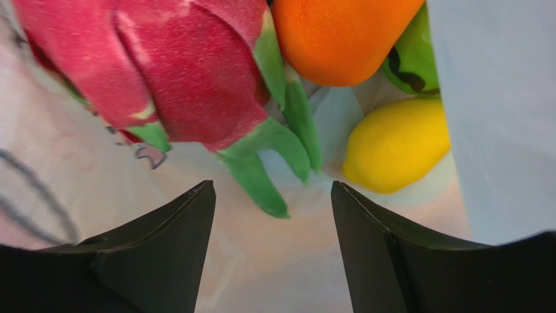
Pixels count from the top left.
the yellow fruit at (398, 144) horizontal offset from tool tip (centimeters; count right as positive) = 9.0
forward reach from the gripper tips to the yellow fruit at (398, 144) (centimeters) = 5.2
